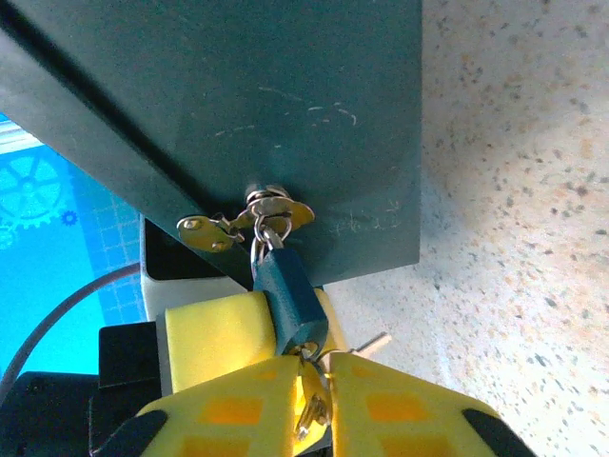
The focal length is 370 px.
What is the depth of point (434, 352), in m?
0.229
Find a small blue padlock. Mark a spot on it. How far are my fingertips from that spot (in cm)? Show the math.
Where the fingertips would meet: at (311, 370), depth ≈ 9.3 cm
Small blue padlock: at (280, 275), depth ≈ 9.1 cm
Forward = object depth - fingertip depth = 9.1 - 9.3 = -0.2 cm
Right of the fingertips ≈ -0.8 cm
Down from the fingertips ≈ -2.4 cm
Distance = √(forward² + right² + down²) = √((-0.2)² + (-0.8)² + (-2.4)²) = 2.5 cm
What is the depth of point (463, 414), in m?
0.061
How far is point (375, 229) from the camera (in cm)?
12.0
